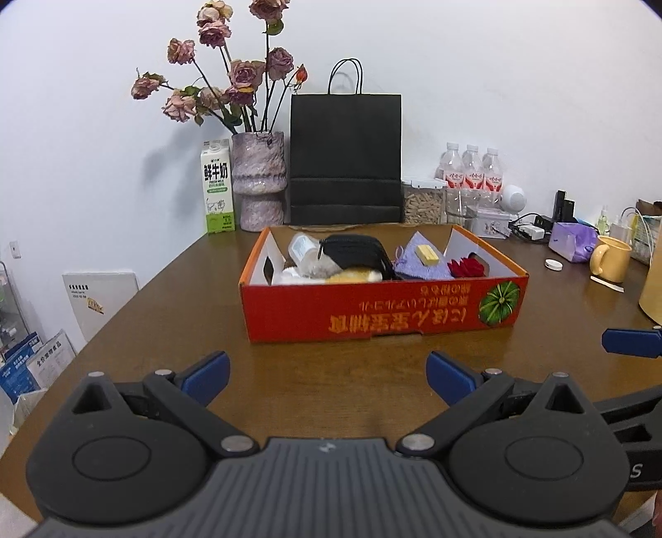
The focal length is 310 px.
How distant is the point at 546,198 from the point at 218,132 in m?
1.026

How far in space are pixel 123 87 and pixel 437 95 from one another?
953 mm

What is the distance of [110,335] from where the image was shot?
337 millimetres

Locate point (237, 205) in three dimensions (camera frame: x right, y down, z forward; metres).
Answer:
(-0.241, -0.190, 0.780)

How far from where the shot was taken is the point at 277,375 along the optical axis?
291 mm

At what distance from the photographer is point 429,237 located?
538mm

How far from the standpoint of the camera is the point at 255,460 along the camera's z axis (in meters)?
0.053

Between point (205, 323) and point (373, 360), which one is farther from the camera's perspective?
point (205, 323)

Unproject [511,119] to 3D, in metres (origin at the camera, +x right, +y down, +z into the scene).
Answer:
(0.538, -0.463, 0.710)

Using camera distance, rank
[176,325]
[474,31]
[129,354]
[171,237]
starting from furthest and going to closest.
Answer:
[171,237], [474,31], [176,325], [129,354]

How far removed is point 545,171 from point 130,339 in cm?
111.7

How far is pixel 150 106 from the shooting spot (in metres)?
0.717

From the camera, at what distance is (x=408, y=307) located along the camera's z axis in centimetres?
32.2

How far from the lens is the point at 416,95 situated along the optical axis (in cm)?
70.8

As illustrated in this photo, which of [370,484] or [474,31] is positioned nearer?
[370,484]

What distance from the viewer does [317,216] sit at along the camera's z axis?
73.2cm

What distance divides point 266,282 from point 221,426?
0.324m
